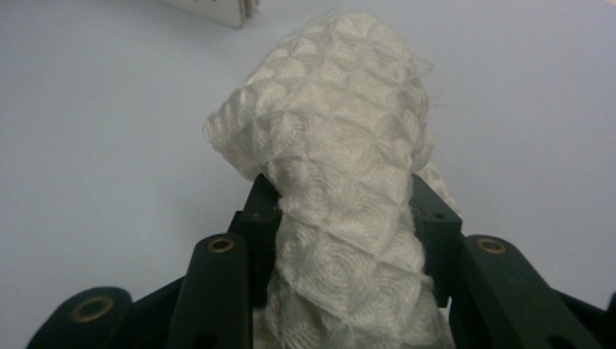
Guess how far point <471, 38> is from the lens.
(A) 10.5 inches (B) 18.4 inches
A
Say the depth of point <238, 54>.
(A) 6.9 inches (B) 9.8 inches
B
camera to point <15, 205> distance pls
(A) 3.6 inches (B) 14.6 inches (C) 7.3 inches (D) 1.8 inches
C
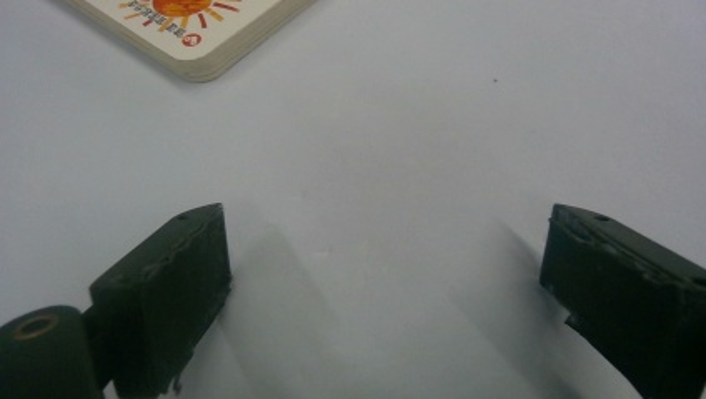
Guess how far point <575, 120> is from the lens.
(A) 5.0 inches (B) 2.7 inches
A
Say the depth of point <432, 145>.
(A) 19.5 inches (B) 4.8 inches (C) 9.6 inches (D) 2.3 inches
B
camera to point <653, 29> distance pls
(A) 5.9 inches (B) 11.7 inches
A
